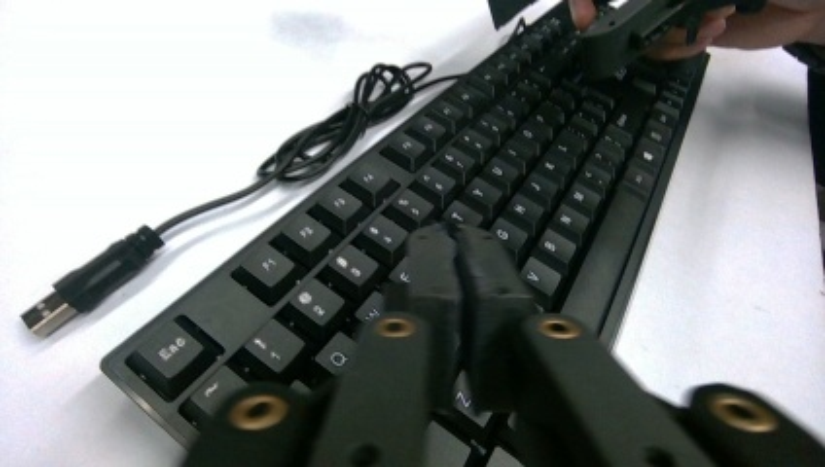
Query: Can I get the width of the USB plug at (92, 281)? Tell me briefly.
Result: Somewhere near 1.3 cm.
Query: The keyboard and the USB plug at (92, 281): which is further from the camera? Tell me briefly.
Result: the keyboard
